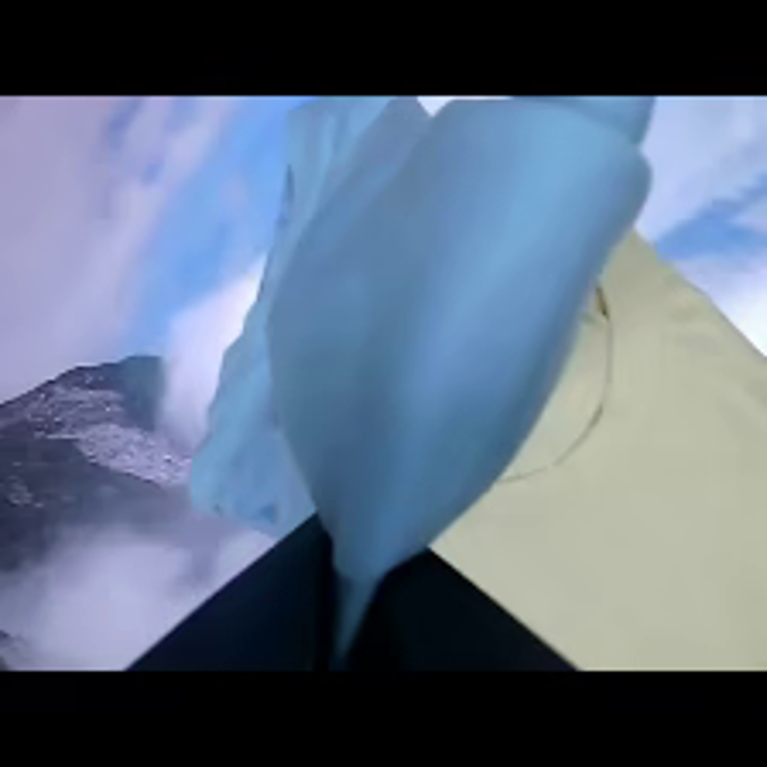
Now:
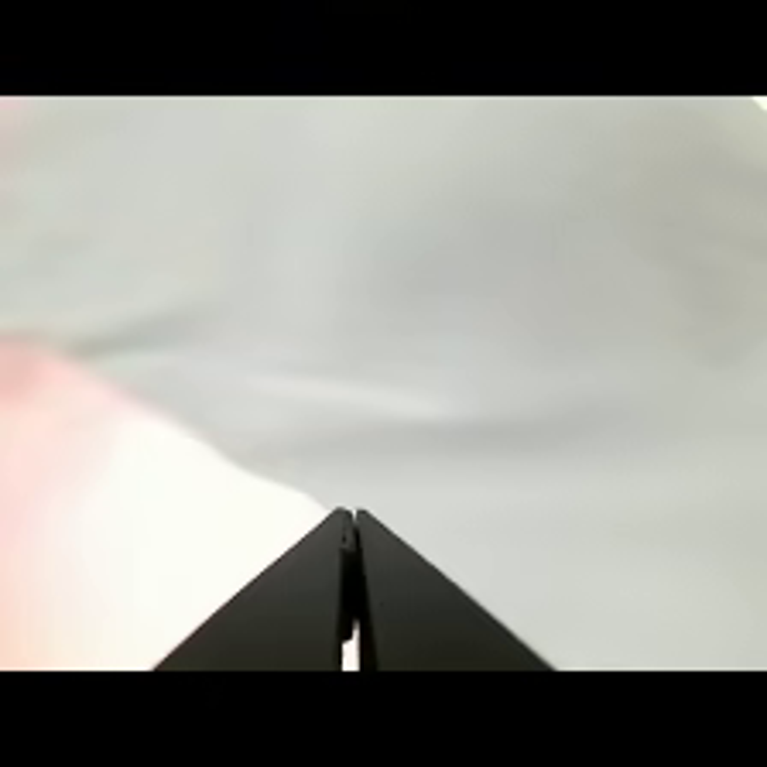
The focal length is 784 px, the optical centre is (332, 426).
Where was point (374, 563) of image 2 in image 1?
on the gripper
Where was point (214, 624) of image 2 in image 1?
on the gripper
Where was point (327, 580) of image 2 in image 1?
on the gripper
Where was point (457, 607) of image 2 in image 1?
on the gripper
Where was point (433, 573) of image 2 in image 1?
on the gripper
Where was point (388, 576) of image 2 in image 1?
on the gripper
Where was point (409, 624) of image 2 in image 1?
on the gripper
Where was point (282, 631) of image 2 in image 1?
on the gripper
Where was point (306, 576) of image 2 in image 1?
on the gripper
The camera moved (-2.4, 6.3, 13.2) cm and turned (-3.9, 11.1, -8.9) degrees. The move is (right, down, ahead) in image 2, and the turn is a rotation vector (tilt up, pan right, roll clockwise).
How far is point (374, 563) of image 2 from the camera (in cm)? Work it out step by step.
Match in image 1: it moves with the camera, so can't triangulate
Depth ≈ 13.4 cm
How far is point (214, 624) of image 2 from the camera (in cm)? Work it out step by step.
Match in image 1: it moves with the camera, so can't triangulate
Depth ≈ 10.9 cm
